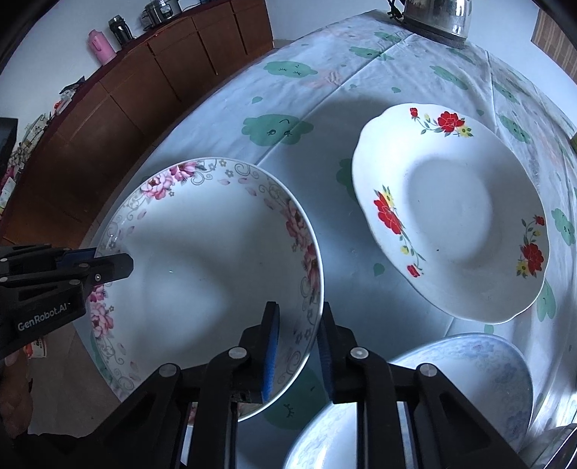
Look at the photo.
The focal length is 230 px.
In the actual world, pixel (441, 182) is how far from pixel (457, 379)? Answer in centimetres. 14.4 centimetres
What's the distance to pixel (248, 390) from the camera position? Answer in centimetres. 6.0 centimetres
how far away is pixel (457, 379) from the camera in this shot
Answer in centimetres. 8.9 centimetres
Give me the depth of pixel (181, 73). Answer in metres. 1.292 metres
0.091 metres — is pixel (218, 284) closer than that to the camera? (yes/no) no
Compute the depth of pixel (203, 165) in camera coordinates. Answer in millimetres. 153 millimetres
